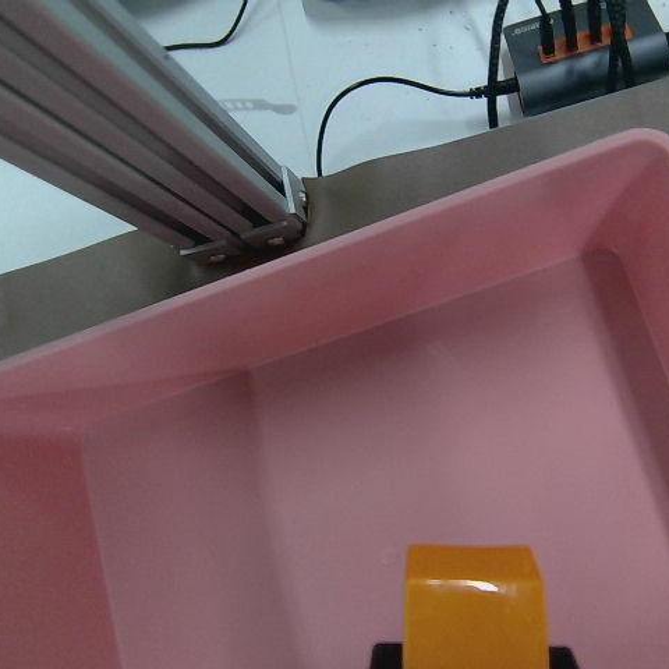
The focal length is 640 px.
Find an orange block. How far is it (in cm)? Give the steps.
Location: (475, 600)
Opposite edges: (406, 606), (544, 606)
Span in the image = 544 − 406 = 138 px
Physical span ≈ 2.8 cm
Distance = focal length × physical span ÷ span in the image = 640 × 2.8 ÷ 138 = 13.0 cm
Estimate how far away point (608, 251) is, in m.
0.31
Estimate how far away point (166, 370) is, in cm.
30.5
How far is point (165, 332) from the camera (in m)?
0.26
